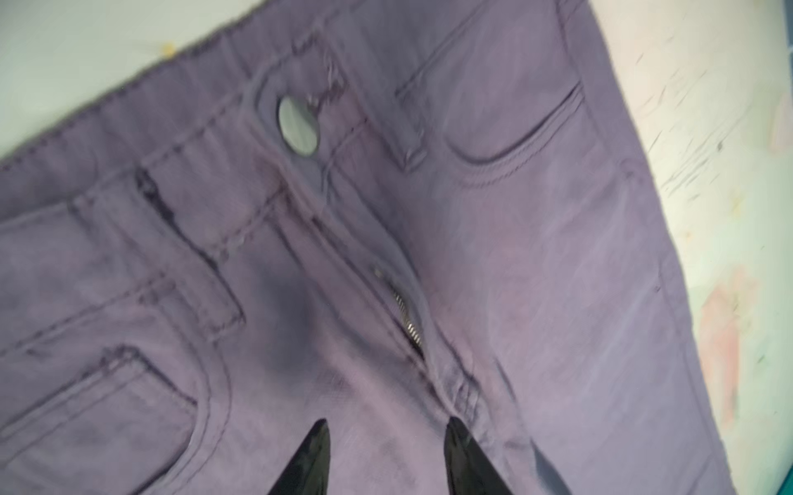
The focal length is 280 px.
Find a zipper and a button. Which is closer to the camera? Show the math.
Zipper: pixel (408, 317), depth ≈ 14.0 cm
Button: pixel (298, 124), depth ≈ 11.2 cm
Depths: 11.2 < 14.0
Closer to the camera: button
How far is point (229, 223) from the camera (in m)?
0.108
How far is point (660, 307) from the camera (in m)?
0.230
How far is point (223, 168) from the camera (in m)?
0.106
